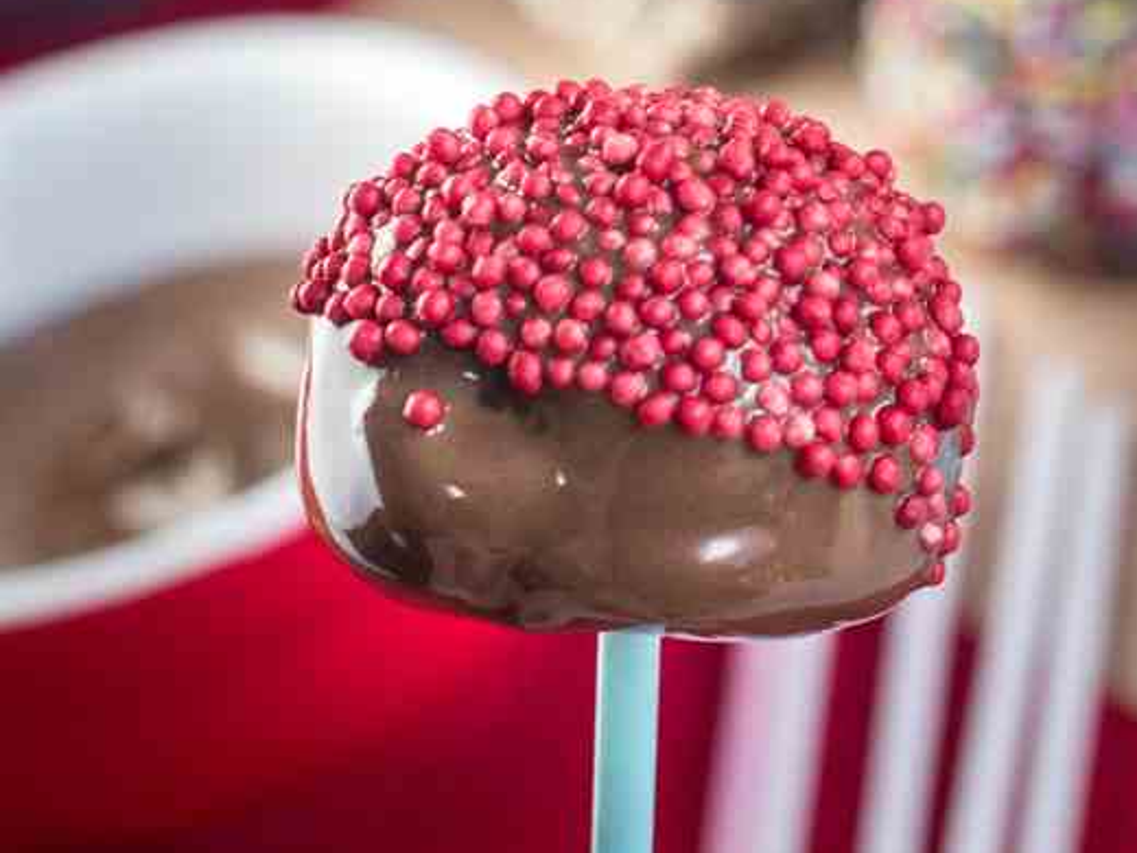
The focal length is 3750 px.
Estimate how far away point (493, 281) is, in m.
0.219
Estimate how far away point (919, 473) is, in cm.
22.7
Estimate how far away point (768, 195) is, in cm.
22.3
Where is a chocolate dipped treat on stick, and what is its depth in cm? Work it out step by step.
Pixel: (635, 372)
Opposite edges: (313, 346), (969, 399)
Size in pixels = sqrt((969 - 313)**2 + (399 - 346)**2) = 658 px
Actual size ~ 3.9 cm
Distance = focal length * actual size / size in pixels = 3750 * 3.9 / 658 = 22.2 cm
